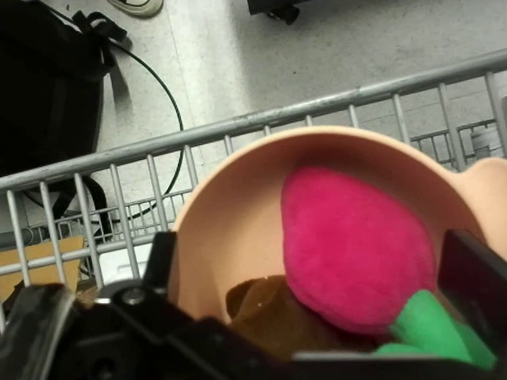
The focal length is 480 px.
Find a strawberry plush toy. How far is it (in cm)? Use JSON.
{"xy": [357, 245], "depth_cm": 16.3}
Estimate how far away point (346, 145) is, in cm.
17.3
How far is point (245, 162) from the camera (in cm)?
18.1
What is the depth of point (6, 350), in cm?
9.5
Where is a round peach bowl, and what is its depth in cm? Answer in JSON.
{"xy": [226, 224], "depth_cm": 19.9}
